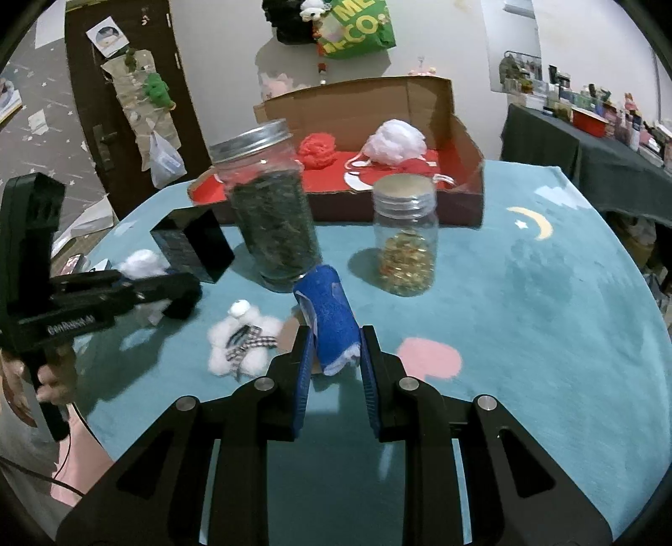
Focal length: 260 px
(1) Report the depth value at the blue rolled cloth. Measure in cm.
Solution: roughly 12.4 cm
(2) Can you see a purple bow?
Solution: no
